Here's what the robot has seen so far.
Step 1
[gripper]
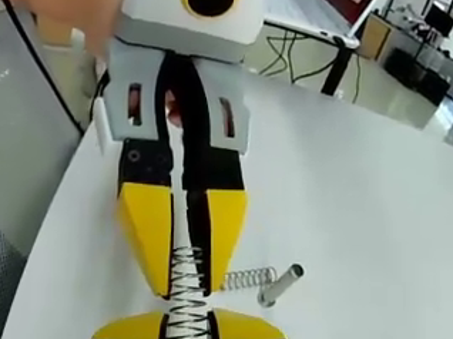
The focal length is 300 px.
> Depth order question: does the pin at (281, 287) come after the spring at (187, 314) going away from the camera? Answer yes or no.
Yes
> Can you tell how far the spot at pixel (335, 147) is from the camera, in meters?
0.471 meters
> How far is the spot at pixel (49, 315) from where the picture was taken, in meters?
0.180 meters
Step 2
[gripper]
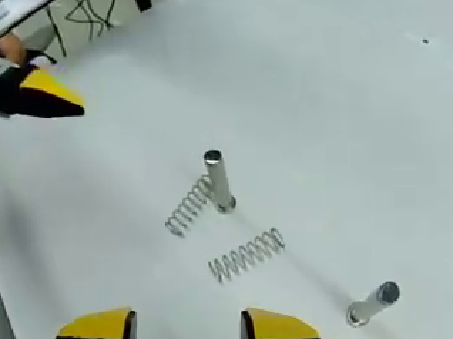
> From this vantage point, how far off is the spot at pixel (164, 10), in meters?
0.525 meters
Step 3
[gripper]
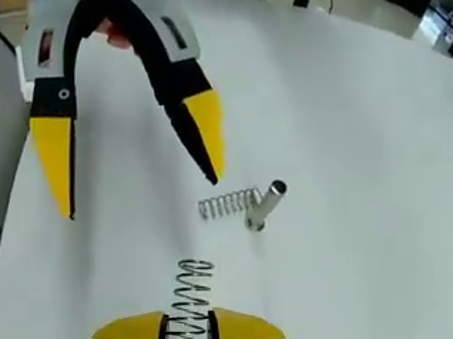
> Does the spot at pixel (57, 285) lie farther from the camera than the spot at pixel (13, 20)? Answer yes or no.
No
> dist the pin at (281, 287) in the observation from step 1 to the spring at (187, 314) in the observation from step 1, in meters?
0.130 meters
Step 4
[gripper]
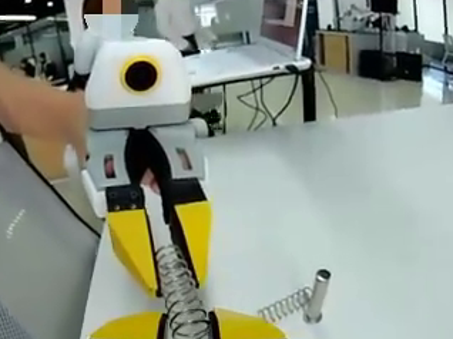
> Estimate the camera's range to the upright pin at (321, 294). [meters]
0.212 meters
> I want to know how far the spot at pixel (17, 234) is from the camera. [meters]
0.241 meters
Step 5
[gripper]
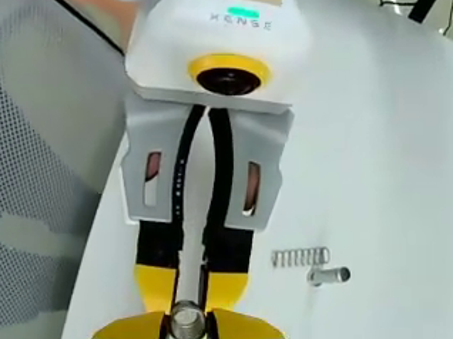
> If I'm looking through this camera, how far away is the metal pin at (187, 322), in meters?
0.116 meters
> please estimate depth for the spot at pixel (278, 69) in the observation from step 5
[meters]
0.093 meters
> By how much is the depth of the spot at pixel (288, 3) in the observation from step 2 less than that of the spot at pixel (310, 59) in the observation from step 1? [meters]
2.631 meters
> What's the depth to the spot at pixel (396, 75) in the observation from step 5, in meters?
0.367 meters
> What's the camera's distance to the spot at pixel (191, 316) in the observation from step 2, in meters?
0.180 meters
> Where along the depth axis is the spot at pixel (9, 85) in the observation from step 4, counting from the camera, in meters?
0.263 meters
